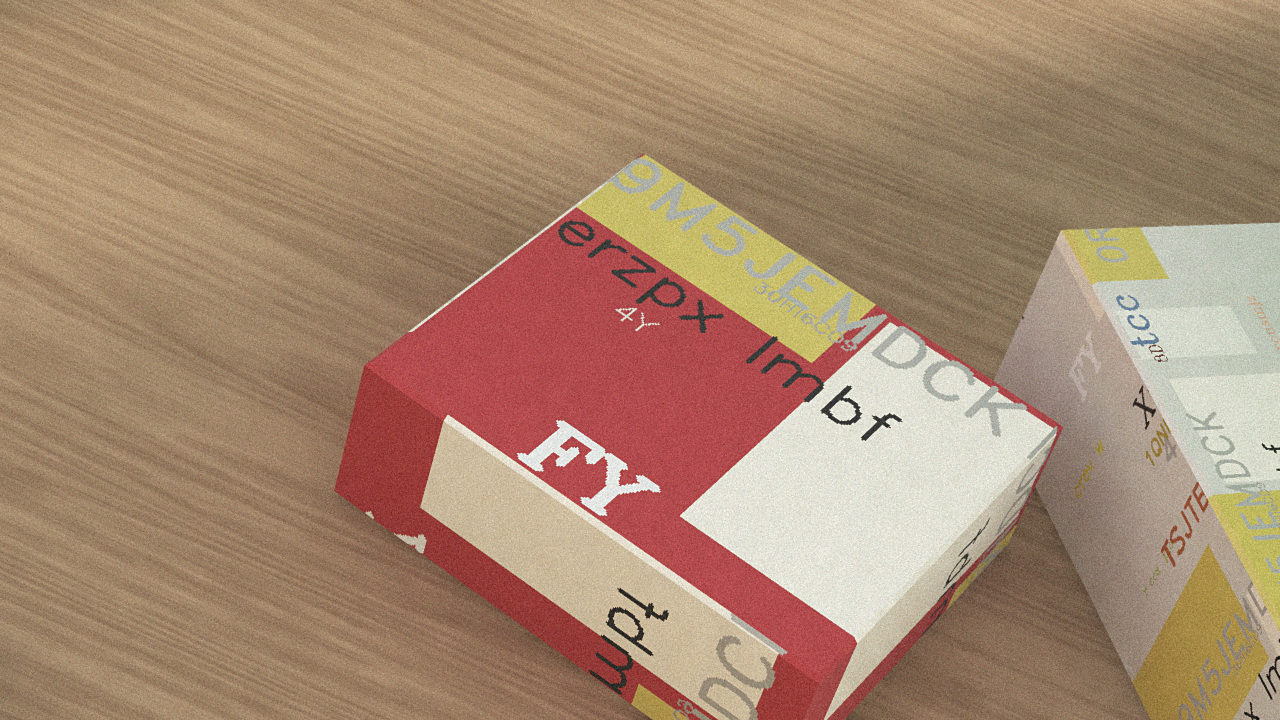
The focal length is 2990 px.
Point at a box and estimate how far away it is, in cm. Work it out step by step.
Pixel: (692, 458)
Endpoints: (445, 304), (934, 622)
Size in the image = sqrt((934 - 445)^2 + (622 - 304)^2) = 583 px
Actual size: about 9.2 cm
Distance from the camera = focal length * actual size / size in the image = 2990 * 9.2 / 583 = 47.2 cm
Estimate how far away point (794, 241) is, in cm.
53.8
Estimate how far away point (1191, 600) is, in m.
0.46
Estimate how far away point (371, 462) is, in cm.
45.9
